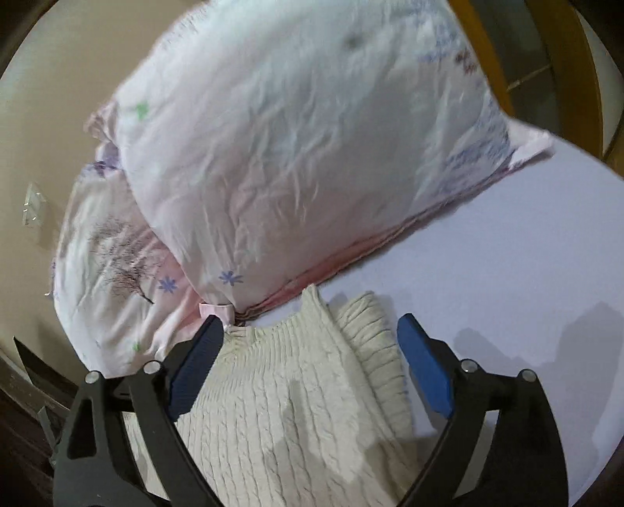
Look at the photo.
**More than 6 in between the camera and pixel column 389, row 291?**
Yep

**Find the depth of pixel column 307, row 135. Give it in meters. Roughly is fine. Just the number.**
0.15

